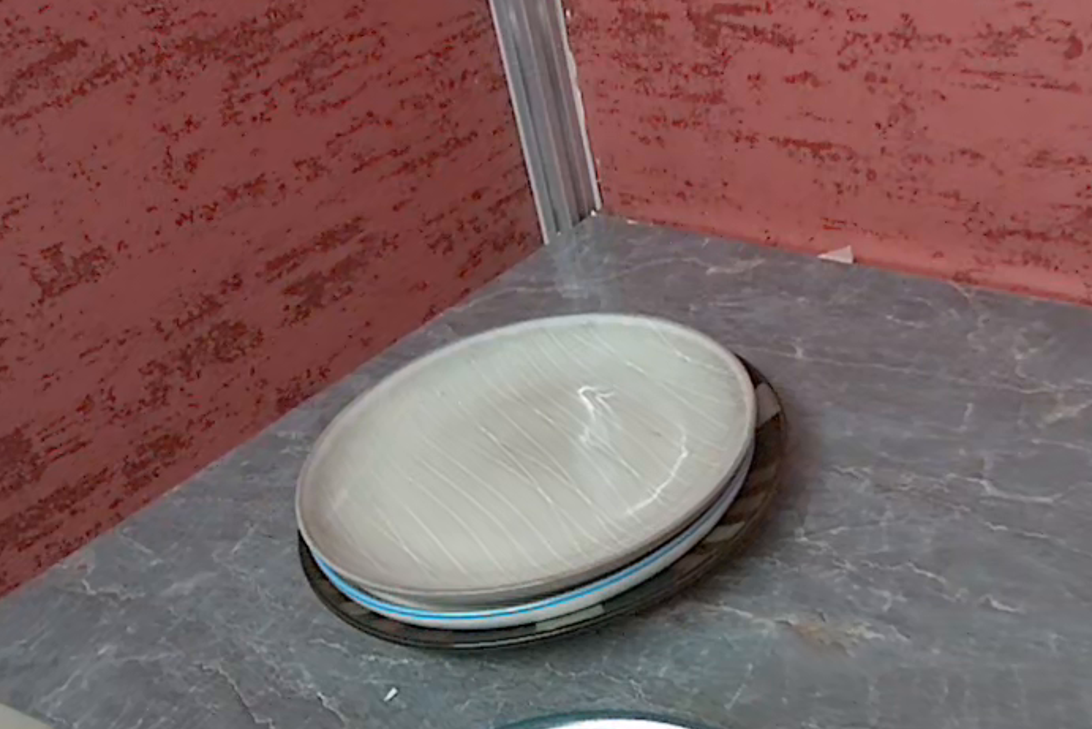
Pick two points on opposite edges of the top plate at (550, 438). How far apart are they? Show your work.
True span: about 20.3 cm
Edges: (300, 531), (752, 389)
Span in the image = sqrt((752 - 300)^2 + (531 - 389)^2) = 474 px
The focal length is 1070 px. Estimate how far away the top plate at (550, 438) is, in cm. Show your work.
Depth = focal length * true span / span in the image = 1070 * 20.3 / 474 = 45.8 cm
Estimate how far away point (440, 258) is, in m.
0.756
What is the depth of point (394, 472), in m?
0.493
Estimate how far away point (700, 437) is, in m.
0.461
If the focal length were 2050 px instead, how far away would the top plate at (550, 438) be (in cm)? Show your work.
Depth = focal length * true span / span in the image = 2050 * 20.3 / 474 = 87.8 cm
